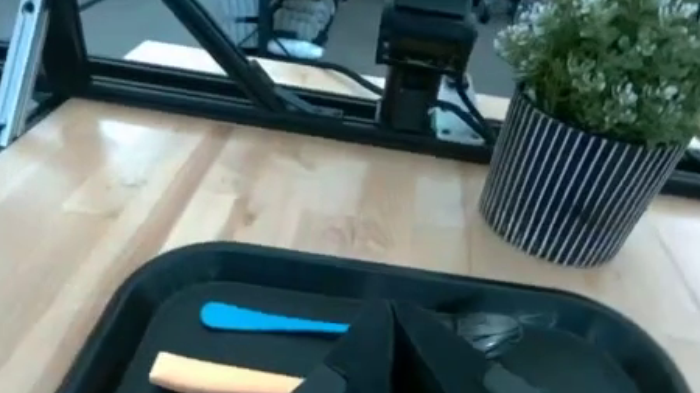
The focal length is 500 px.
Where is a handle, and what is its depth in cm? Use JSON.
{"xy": [223, 316], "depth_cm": 31.5}
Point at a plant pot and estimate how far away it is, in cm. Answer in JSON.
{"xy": [576, 182], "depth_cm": 35.2}
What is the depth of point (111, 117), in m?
0.502
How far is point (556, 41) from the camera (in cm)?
32.1
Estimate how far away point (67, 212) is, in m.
0.384
